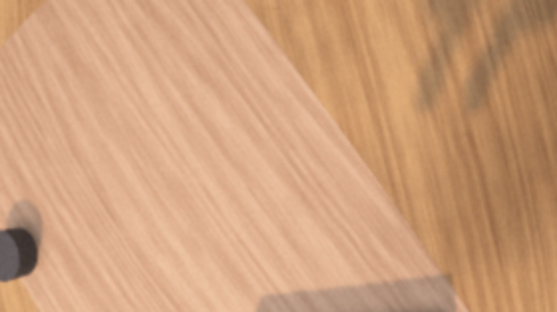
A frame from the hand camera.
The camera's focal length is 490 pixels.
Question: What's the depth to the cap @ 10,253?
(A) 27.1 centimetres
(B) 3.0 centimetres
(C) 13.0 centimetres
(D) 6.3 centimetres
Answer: A

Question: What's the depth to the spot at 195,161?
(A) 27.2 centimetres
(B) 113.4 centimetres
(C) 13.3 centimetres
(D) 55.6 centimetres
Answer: A

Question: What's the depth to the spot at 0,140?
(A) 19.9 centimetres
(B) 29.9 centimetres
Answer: B

